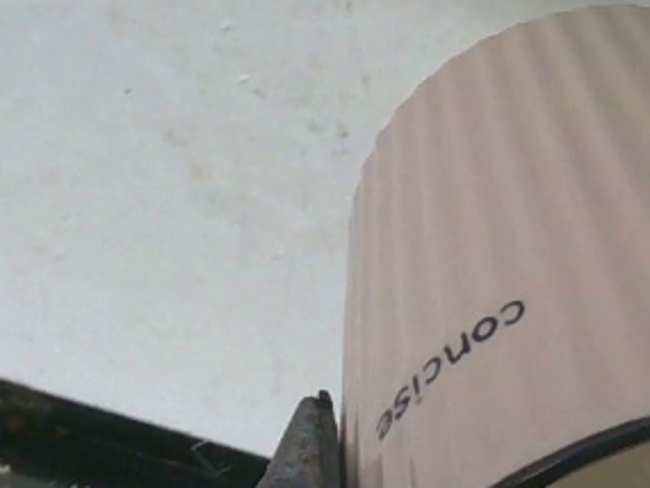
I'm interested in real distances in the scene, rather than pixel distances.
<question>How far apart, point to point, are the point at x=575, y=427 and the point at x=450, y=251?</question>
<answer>around 34 millimeters</answer>
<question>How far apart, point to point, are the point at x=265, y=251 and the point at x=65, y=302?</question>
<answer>around 67 millimeters</answer>
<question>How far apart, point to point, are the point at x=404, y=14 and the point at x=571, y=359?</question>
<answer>around 153 millimeters</answer>
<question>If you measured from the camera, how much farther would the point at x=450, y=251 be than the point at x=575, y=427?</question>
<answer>around 30 millimeters</answer>
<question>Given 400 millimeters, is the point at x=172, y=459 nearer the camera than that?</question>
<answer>yes</answer>
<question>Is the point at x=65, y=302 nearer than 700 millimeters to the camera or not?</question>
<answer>yes</answer>
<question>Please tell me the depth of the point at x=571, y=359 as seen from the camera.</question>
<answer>around 88 millimeters</answer>
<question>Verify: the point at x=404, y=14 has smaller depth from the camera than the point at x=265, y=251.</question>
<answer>yes</answer>
